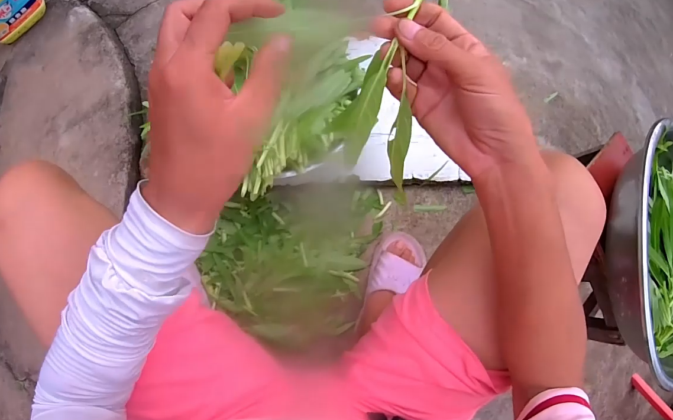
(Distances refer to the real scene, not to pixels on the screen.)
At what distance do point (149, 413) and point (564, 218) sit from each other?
17.63 inches

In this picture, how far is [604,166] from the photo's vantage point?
0.432m

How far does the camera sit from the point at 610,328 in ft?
1.578

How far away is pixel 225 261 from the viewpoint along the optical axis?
0.594 m

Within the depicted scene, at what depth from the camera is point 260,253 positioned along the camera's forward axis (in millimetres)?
602

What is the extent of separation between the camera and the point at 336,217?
63.8cm

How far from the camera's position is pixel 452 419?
348 mm

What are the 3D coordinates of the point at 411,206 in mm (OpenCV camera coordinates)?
(140, -8, 670)

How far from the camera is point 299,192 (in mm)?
639

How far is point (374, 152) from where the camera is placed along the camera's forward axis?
25.37 inches

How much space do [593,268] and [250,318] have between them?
22.87 inches

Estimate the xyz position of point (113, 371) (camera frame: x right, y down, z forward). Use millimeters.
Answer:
(-150, 104, 192)

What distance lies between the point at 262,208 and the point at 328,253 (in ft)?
0.456

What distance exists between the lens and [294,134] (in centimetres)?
51.7

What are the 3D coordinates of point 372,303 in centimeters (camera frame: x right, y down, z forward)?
(6.5, 16.3, 62.2)
